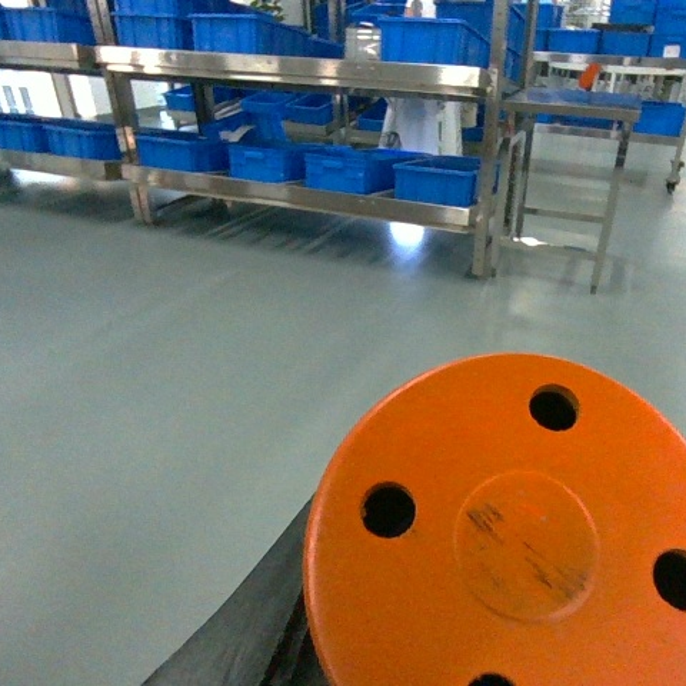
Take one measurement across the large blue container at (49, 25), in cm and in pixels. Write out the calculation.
Real size ≈ 39.9 cm
Edge pixels: (7, 23), (92, 28)
Size in the image = √((92 − 7)² + (28 − 23)²) = 85 px
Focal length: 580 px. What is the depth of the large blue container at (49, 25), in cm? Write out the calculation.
Distance = focal length × real size ÷ size in the image = 580 × 39.9 ÷ 85 = 272.3 cm
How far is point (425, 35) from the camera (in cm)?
216.4
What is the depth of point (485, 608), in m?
0.075
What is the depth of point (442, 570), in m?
0.077
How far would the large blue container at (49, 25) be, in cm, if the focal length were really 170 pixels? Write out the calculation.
Distance = focal length × real size ÷ size in the image = 170 × 39.9 ÷ 85 = 79.8 cm
